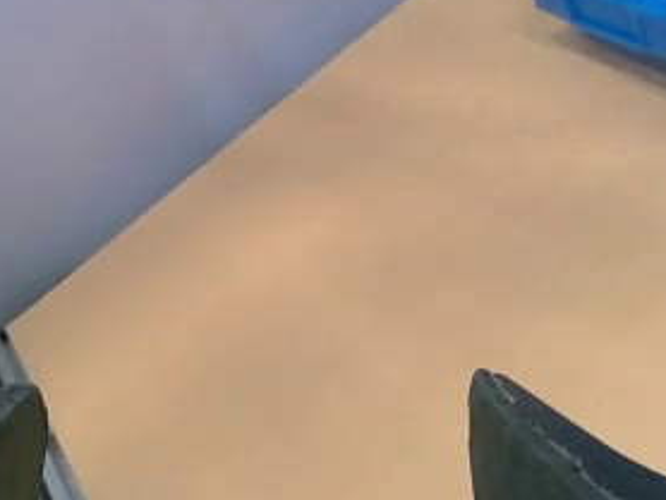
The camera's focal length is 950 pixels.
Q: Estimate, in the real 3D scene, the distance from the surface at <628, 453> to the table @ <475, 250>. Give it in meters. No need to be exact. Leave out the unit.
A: 0.17
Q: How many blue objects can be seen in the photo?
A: There is one blue object.
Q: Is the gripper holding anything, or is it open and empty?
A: Open and empty
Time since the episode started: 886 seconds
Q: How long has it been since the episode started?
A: 886 seconds
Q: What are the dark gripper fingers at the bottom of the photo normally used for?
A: Grasping and holding objects
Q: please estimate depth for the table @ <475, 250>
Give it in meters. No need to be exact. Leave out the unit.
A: 0.53
